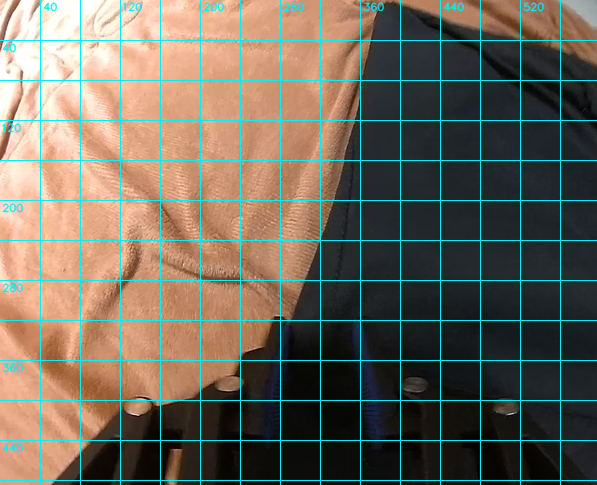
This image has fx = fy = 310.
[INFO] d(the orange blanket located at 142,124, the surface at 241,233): 0.097 metres
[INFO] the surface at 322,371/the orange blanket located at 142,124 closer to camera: the surface at 322,371
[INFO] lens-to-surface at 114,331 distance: 0.121 metres
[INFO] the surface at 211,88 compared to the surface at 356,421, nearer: the surface at 356,421
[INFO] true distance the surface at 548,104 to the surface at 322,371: 0.253 metres
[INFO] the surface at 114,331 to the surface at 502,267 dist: 0.190 metres
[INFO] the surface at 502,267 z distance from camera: 0.127 metres
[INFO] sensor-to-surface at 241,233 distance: 0.138 metres
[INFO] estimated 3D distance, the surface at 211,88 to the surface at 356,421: 0.193 metres
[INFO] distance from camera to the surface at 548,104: 0.164 metres
